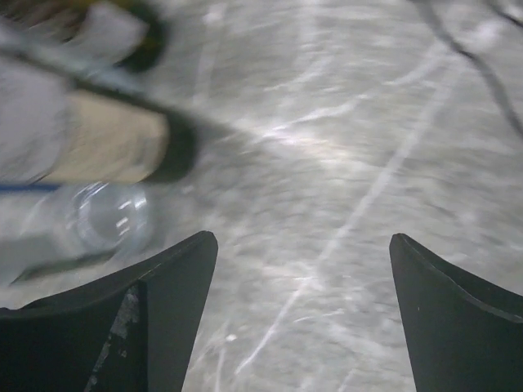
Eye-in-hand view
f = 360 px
The horizontal offset in the image from the tool tip to the bottle at pixel (56, 131) is 13.7cm to the left.
The distance between the lens and the bottle at pixel (56, 131) is 19.4cm.
